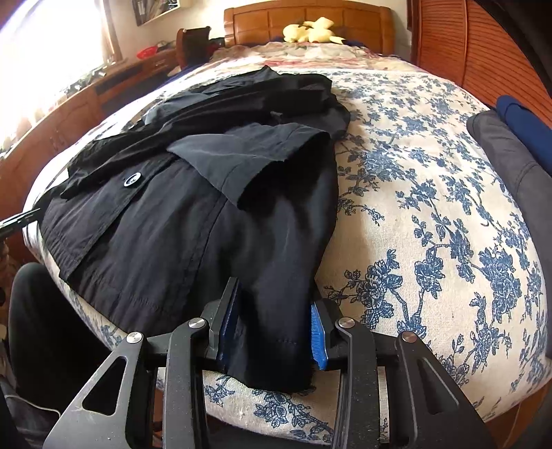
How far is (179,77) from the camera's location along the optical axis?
3.048ft

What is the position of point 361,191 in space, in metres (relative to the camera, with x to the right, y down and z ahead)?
(0.078, -0.032, 0.167)

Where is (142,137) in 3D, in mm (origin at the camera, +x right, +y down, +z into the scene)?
(-202, -145, 270)

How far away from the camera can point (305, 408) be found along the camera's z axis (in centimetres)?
7.9

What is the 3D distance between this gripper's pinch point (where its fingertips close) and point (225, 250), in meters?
0.037

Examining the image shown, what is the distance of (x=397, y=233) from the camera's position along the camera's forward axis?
0.433ft

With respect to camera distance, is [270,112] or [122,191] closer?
[122,191]

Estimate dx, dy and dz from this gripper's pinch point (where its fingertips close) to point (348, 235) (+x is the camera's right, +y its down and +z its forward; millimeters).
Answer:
(52, -32, 7)

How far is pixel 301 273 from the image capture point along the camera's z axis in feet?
0.365

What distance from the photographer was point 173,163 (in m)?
0.220

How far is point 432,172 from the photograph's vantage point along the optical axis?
7.31 inches

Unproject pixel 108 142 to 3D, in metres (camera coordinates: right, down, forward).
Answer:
(-0.269, -0.145, 0.256)

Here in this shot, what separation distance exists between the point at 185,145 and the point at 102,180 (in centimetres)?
14.4

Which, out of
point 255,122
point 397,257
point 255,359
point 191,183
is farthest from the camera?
point 255,122

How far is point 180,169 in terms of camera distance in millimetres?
204

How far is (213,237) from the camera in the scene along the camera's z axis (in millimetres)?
139

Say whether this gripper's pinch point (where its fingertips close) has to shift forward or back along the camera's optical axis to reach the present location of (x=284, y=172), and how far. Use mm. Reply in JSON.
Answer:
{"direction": "forward", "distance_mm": 32}

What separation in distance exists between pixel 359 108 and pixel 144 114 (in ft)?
1.919

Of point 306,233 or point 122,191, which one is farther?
point 122,191

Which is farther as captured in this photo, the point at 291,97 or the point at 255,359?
the point at 291,97

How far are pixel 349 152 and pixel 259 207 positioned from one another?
0.461ft

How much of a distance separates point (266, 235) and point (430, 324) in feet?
0.387

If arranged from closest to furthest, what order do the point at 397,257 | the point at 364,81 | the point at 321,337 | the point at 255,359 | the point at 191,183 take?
the point at 321,337, the point at 255,359, the point at 397,257, the point at 191,183, the point at 364,81

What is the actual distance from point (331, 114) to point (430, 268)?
253 millimetres

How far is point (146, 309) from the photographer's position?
4.45 inches

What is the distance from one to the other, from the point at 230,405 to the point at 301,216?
12.5 centimetres

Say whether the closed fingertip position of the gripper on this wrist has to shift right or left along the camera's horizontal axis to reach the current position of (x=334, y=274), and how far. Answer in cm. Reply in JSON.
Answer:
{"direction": "right", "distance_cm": 3.8}
